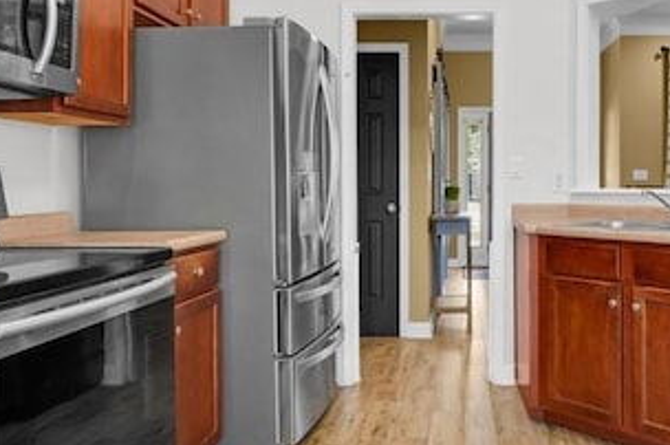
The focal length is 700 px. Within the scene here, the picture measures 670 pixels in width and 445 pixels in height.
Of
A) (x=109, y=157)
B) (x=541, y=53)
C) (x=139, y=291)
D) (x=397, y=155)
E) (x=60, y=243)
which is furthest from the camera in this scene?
(x=397, y=155)

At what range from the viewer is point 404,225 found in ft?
16.2

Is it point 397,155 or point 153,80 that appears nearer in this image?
point 153,80

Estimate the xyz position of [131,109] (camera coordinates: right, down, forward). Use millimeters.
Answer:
(-770, -450, 2885)

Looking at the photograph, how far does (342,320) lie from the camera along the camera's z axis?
3.83 meters

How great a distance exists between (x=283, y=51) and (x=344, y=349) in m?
1.77

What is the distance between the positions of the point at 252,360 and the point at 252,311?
0.19 meters

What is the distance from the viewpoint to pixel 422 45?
4.89m

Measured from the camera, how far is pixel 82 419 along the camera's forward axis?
73.5 inches

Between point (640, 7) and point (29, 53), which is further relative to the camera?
point (640, 7)

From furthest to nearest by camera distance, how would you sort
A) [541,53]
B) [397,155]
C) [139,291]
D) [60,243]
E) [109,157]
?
1. [397,155]
2. [541,53]
3. [109,157]
4. [60,243]
5. [139,291]

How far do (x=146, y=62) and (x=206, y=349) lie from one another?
113 cm

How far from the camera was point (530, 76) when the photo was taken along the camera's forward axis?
366 cm

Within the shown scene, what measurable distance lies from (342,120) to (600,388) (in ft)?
6.31

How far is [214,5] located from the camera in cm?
366

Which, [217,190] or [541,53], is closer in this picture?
[217,190]

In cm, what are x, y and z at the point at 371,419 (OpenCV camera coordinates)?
(19, 92, 336)

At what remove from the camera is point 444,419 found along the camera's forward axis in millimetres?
3279

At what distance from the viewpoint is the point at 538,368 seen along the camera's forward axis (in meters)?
3.09

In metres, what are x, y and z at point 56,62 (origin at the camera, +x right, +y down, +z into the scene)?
(-0.82, -0.49, 2.28)

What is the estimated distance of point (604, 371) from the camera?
278 centimetres

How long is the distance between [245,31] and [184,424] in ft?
4.83

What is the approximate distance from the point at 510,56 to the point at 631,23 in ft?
8.29
